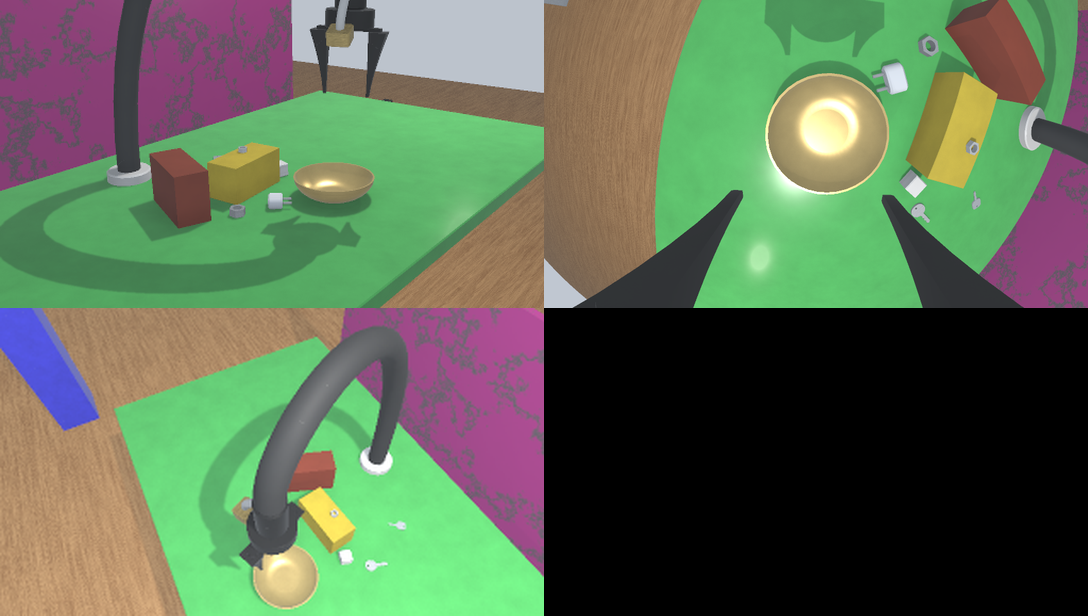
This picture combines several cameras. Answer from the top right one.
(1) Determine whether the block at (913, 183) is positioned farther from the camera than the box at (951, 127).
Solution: Yes.
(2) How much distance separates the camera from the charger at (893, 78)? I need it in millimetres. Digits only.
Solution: 260
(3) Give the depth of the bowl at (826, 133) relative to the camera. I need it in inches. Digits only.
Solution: 11.7
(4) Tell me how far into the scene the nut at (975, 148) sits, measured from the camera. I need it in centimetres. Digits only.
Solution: 23.5
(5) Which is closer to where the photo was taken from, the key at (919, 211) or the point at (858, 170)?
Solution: point at (858, 170)
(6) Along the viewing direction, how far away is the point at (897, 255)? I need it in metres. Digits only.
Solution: 0.377
